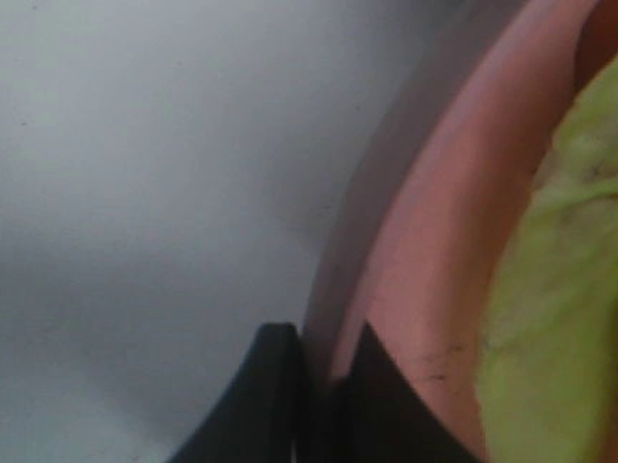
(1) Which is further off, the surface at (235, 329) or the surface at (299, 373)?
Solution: The surface at (235, 329).
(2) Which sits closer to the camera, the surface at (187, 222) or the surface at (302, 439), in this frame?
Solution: The surface at (302, 439).
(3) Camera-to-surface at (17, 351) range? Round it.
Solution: 22cm.
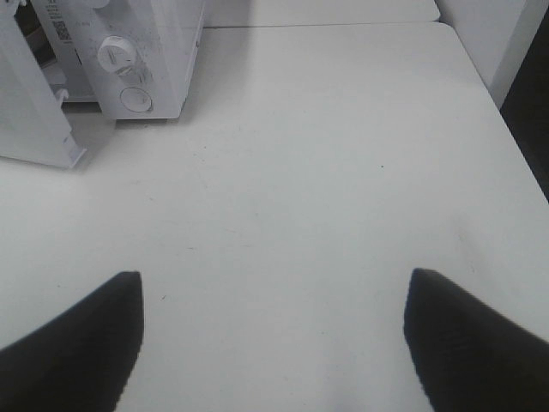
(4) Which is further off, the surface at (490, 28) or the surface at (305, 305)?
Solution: The surface at (490, 28).
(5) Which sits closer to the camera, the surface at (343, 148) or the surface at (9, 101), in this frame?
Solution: The surface at (9, 101).
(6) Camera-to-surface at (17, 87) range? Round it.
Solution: 40cm.
